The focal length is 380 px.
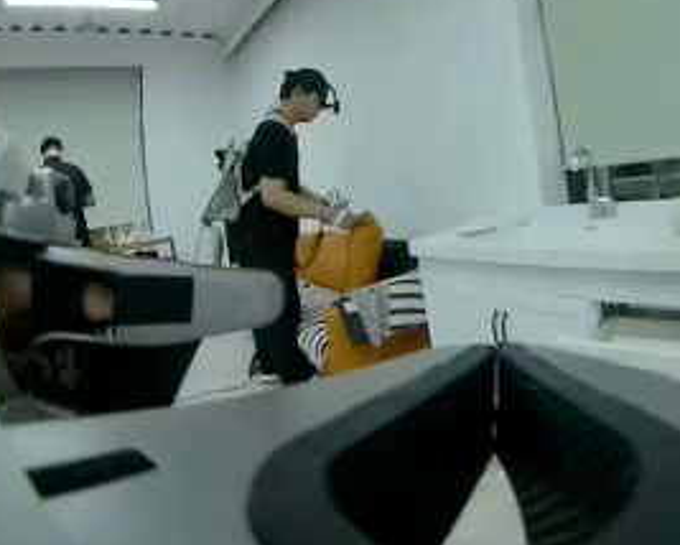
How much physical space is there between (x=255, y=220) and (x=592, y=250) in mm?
1533

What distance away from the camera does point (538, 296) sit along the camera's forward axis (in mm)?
955

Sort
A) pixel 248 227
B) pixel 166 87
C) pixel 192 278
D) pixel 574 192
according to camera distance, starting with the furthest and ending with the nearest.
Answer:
pixel 166 87
pixel 248 227
pixel 574 192
pixel 192 278

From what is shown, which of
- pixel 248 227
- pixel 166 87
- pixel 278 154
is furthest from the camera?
pixel 166 87

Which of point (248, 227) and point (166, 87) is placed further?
point (166, 87)

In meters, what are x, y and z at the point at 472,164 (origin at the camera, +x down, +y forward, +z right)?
(-0.461, 1.573, 0.561)

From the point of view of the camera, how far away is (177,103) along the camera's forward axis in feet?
13.40

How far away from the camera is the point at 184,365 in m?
0.20

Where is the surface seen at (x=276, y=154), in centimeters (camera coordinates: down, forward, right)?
(-51.7, 177.7, -30.7)

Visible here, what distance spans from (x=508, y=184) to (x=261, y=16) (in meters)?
3.19

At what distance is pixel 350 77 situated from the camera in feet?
7.30

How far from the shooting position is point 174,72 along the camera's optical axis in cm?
399.5

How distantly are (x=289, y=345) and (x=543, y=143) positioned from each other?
146.9cm

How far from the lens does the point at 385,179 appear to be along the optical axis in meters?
2.15

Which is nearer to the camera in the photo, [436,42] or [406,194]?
[436,42]

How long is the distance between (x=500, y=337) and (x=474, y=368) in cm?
109.8

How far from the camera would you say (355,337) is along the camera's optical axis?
1.60 meters

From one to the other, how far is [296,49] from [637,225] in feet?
9.09

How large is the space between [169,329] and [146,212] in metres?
4.52

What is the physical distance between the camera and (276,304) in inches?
7.49

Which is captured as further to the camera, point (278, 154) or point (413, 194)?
point (413, 194)

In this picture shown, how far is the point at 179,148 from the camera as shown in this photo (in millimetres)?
4188

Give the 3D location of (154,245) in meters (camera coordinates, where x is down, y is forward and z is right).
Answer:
(-0.181, 3.908, -1.783)
